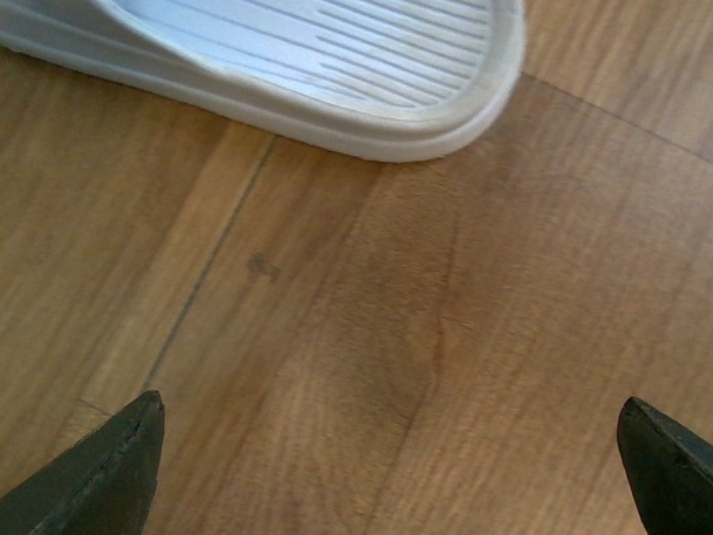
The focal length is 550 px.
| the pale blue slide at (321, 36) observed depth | 19.0cm. |
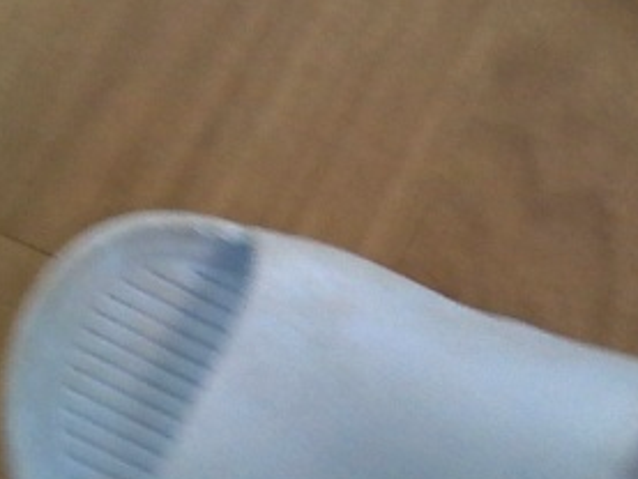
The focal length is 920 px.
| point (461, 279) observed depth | 24.2cm. |
